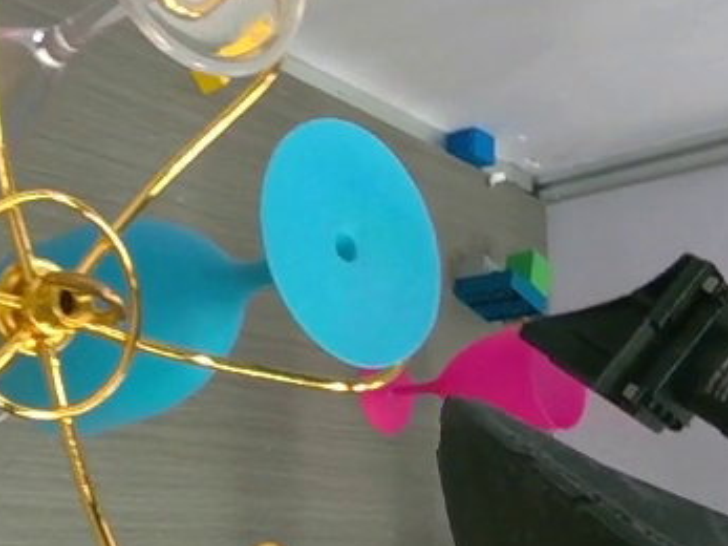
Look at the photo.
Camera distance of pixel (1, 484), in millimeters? About 523 mm.
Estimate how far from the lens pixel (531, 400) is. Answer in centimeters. Depth: 70.4 cm.
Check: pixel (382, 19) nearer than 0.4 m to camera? No
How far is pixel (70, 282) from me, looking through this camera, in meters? Maybe 0.208 m.
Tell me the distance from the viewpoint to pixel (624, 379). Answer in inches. Somewhere near 23.6 in.
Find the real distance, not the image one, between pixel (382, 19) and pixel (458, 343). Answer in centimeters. My estimate is 33.1 cm.
